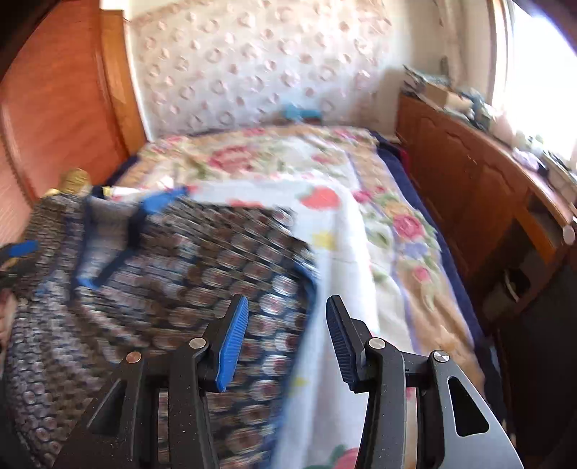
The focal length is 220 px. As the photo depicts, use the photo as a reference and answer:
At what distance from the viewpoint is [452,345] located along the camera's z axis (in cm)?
35.2

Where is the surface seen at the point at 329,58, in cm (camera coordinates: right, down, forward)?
(34.2, -151.2, 128.2)

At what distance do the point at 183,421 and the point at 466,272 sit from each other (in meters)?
1.346

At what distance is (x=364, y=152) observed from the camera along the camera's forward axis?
94.4cm

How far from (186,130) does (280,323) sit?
2238mm

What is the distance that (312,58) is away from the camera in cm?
130.9

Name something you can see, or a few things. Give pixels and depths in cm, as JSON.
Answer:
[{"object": "white sheet", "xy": [339, 253], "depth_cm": 20.9}]

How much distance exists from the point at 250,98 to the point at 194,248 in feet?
6.249

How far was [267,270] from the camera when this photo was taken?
18.1 cm

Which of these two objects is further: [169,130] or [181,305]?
[169,130]

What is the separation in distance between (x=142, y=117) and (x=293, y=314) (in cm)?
248.5

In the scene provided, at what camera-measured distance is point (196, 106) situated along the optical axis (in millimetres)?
1618

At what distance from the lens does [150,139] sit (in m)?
1.833

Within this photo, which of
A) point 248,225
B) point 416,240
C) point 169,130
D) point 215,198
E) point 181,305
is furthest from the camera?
point 169,130

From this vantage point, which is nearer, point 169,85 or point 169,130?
point 169,85

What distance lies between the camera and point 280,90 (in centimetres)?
153.9

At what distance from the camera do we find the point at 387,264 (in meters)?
0.527

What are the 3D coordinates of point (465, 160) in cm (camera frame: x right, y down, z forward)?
(96.1, -46.7, 84.3)
